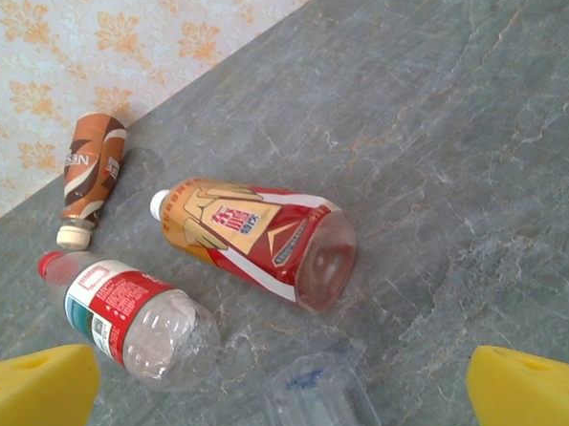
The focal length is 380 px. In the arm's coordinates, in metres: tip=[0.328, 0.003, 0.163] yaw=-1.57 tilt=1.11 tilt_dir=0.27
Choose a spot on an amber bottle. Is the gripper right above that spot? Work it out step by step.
Amber bottle: at (259, 240)
Spot straight below the gripper: (411, 418)
Gap right in the picture ~ -0.060 m
Gap up in the picture ~ 0.096 m
Picture right, in the arm's axes = (cos(yaw), sin(yaw)) = (cos(-1.57), sin(-1.57)) = (0.001, -1.000)
Picture up, in the arm's axes = (-sin(yaw), cos(yaw)) = (1.000, 0.001)
Move = gap right * picture right + gap up * picture up = -0.060 * (0.001, -1.000) + 0.096 * (1.000, 0.001) = (0.096, 0.060) m
Target = tip + move = (0.328, 0.003) + (0.096, 0.060) = (0.424, 0.063) m
Distance to move = sqrt(0.096**2 + 0.060**2) = 0.113 m
Lined up (within 0.02 m)? 0.113 >= 0.02, so no
